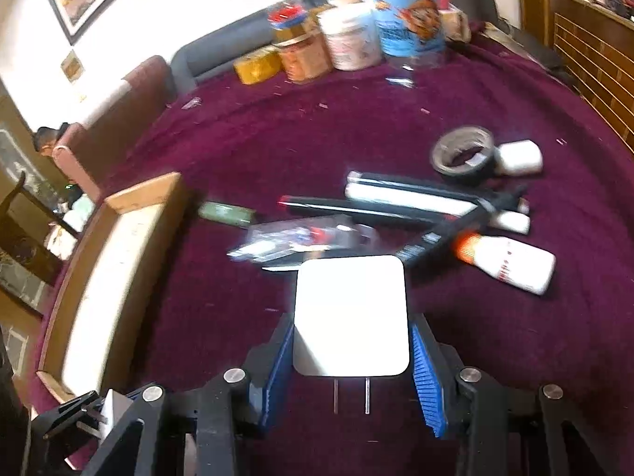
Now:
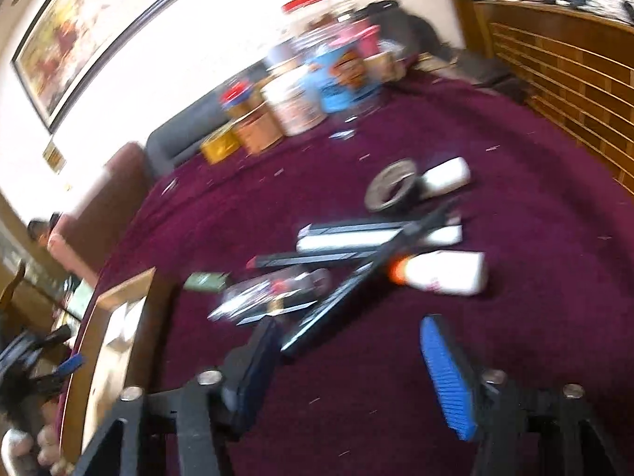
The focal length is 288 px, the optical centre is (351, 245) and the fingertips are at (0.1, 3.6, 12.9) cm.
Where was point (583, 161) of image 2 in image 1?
out of view
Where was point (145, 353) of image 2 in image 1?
[147, 275]
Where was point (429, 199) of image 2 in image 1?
[498, 177]
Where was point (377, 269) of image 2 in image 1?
[446, 242]
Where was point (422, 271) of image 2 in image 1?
[490, 255]
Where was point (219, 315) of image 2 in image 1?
[242, 256]
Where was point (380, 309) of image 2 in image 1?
[438, 285]
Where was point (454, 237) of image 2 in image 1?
[523, 227]
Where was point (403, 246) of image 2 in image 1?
[475, 223]
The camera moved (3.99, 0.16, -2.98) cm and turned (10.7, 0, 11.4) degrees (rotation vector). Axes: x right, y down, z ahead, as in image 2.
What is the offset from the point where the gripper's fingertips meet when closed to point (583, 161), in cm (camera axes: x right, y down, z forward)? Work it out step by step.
In image 1: out of view, so can't triangulate
Estimated depth ≈ 19.7 cm
Right of the camera ≈ 21.9 cm
Down from the camera ≈ -7.9 cm
Offset = (right, down, depth) - fingertips = (21.9, -7.9, 19.7) - (0.1, 3.6, 12.9) = (21.8, -11.5, 6.8) cm
Between the fingers? no
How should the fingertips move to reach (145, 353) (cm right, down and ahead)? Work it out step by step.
In image 1: (147, 275)
Lens distortion: too large to triangulate
Estimated depth ≈ 24.0 cm
Right of the camera ≈ -22.7 cm
Down from the camera ≈ 11.9 cm
Offset = (right, down, depth) - fingertips = (-22.7, 11.9, 24.0) - (0.1, 3.6, 12.9) = (-22.8, 8.3, 11.1) cm
Between the fingers? no
